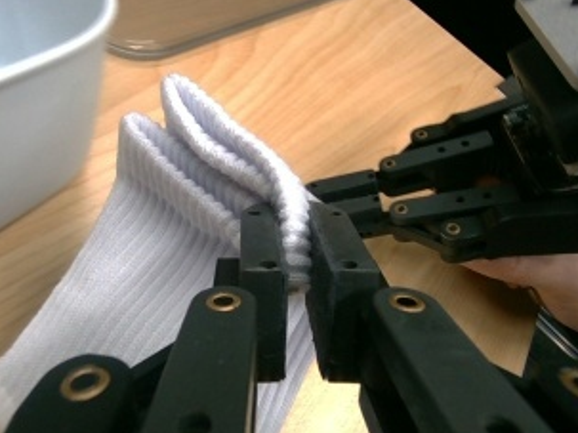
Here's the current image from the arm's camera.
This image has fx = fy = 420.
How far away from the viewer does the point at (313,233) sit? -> About 0.105 meters from the camera.
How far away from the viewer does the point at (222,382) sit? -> About 0.055 meters from the camera.
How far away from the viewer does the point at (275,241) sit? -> About 0.092 meters from the camera.
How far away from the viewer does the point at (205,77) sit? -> About 0.345 meters from the camera.
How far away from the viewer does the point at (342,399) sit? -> About 0.258 meters from the camera.
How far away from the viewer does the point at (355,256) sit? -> About 0.087 meters from the camera.
